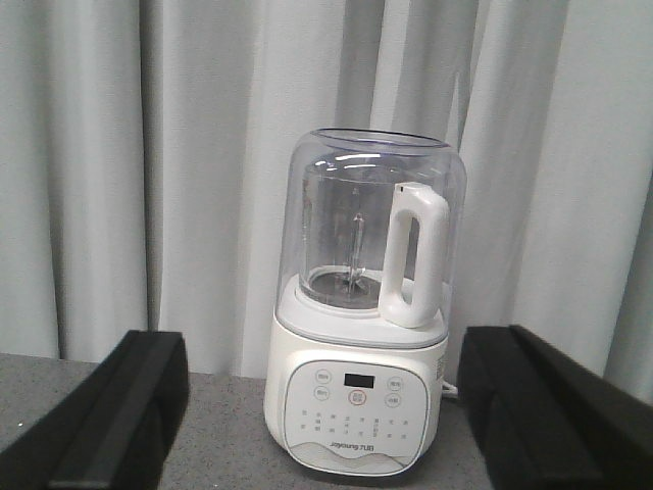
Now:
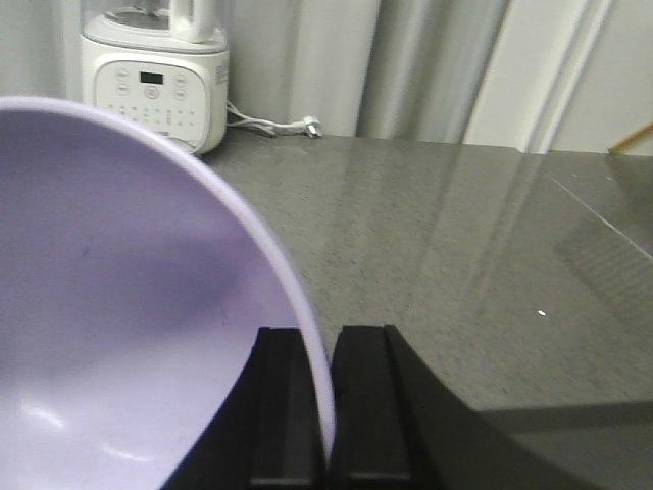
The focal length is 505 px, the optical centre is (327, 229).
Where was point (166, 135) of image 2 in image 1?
[370, 451]
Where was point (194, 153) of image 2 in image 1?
[400, 473]
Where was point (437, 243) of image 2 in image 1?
out of view
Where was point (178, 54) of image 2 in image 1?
[394, 350]
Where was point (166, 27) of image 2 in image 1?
[375, 303]
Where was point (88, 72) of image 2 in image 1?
[279, 370]
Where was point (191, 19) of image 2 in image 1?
[406, 298]
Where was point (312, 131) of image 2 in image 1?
hidden
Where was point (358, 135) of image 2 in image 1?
hidden
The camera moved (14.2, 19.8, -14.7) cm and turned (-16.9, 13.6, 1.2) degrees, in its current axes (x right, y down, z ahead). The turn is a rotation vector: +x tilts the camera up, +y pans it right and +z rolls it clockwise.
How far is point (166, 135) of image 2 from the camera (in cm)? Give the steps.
Match in image 1: (370, 451)
Lens distortion: small
With the camera's turn undone = (370, 451) rotated by (16.9, -13.6, -1.2) degrees = (253, 290)
Disparity in y = 290 - 135 = 155 px
Pixels from centre = 290 - 229 = 61 px
Depth = (focal length × move down - pixels from centre × move ahead) / disparity = (505 × 19.8 - 61 × (-14.7)) / 155 = (9999 - (-896.7)) / 155 = 10895.7 / 155 = 70.3 cm
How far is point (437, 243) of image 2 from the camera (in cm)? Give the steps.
Match in image 1: out of view, so can't triangulate
Depth ≈ 68.8 cm
